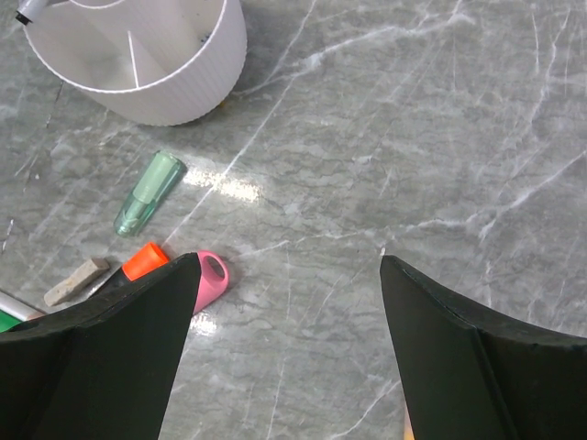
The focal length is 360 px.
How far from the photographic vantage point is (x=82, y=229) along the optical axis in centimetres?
33.2

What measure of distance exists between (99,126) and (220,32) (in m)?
0.171

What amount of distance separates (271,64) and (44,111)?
0.736ft

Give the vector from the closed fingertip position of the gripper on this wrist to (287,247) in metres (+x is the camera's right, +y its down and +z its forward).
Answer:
(-0.006, 0.008, 0.171)

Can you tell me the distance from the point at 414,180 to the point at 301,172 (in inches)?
3.94

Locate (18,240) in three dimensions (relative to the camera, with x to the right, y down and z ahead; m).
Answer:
(-0.264, 0.021, 0.335)

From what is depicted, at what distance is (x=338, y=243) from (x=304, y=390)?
130 mm

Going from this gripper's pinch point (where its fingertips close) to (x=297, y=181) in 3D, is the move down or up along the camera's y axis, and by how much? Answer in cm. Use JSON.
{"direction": "up", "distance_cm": 5.2}

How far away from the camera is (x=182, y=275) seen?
0.426ft

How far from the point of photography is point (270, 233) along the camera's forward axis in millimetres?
322

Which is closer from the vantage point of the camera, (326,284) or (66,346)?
(66,346)

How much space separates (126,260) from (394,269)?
0.279 m

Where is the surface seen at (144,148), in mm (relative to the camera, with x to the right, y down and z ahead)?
(-145, -65, 336)

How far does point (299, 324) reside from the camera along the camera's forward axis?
1.028 ft

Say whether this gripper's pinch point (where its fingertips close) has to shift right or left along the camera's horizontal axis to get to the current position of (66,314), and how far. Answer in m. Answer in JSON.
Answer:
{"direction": "left", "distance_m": 0.049}

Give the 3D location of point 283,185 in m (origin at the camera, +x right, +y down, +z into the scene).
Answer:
(-0.015, -0.029, 0.325)

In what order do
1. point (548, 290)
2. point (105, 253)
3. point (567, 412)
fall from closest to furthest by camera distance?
1. point (567, 412)
2. point (548, 290)
3. point (105, 253)

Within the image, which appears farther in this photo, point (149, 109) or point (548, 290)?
point (548, 290)

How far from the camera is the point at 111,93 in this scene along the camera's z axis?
239 mm

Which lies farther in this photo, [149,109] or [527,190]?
[527,190]

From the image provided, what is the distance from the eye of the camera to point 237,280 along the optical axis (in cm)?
32.0

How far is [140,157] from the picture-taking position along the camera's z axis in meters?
0.335

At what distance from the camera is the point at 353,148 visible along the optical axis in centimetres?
32.4

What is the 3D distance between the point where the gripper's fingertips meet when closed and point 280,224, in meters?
0.174

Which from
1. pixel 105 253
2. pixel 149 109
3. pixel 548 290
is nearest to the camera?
pixel 149 109

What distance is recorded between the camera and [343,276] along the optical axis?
31.5 centimetres

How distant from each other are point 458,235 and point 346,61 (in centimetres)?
18.6
